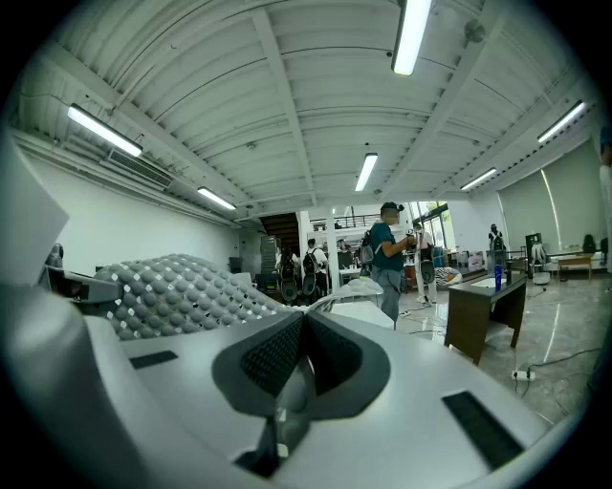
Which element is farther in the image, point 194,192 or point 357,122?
point 194,192

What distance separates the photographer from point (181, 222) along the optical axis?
2.884 m

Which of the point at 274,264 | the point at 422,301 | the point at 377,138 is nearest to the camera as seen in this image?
the point at 377,138

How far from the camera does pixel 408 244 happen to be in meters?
1.237

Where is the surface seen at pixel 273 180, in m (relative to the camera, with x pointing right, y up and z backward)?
(-0.693, 1.271, -2.869)

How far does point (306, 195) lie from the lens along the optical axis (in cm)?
376.0

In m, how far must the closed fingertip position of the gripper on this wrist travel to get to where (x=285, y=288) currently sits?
2.991

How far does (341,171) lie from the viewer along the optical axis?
2.716 meters

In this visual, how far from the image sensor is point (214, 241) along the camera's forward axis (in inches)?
158.29

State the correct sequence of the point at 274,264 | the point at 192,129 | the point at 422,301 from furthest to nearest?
the point at 274,264 > the point at 422,301 > the point at 192,129

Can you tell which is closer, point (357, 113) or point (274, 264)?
point (357, 113)

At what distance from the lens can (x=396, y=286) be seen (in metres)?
1.303

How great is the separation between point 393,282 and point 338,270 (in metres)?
2.444

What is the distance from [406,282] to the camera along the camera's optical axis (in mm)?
3493

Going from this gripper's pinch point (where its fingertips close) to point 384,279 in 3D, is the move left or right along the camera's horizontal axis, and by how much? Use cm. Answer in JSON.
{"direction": "right", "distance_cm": 82.0}

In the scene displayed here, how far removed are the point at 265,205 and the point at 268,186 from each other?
1.140 m

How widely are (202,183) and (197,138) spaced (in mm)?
1304

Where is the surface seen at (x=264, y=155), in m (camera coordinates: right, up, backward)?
(-0.674, 1.385, -2.095)

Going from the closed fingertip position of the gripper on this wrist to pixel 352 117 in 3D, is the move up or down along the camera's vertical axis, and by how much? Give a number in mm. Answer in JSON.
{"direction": "up", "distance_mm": 1620}

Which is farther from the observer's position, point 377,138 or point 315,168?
point 315,168

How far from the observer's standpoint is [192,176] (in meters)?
2.220

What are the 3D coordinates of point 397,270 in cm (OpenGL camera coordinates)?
(95.4, -32.3, -132.7)

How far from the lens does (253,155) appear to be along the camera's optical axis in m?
2.057

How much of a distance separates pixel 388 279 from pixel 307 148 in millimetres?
2153

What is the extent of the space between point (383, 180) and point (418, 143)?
1415 mm

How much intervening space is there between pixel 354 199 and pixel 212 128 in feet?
11.970

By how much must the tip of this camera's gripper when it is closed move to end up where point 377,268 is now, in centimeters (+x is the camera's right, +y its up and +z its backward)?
(76.3, -25.5, -130.1)
